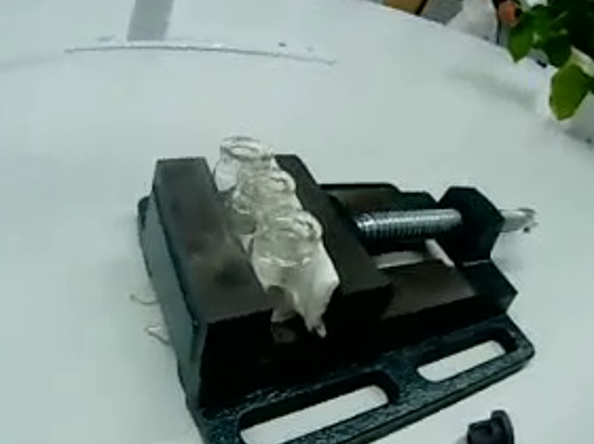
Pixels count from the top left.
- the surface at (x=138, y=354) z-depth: 14.7 cm
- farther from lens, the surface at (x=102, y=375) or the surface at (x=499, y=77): the surface at (x=499, y=77)
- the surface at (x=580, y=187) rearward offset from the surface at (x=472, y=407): 26.3 cm
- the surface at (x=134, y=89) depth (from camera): 31.6 cm
